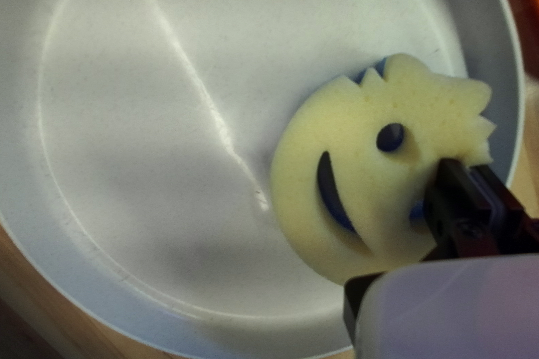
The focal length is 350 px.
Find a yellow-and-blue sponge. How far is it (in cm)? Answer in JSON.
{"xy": [359, 159], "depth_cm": 15.3}
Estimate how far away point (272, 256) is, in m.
0.213
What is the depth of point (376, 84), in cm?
14.7
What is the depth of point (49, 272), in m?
0.184
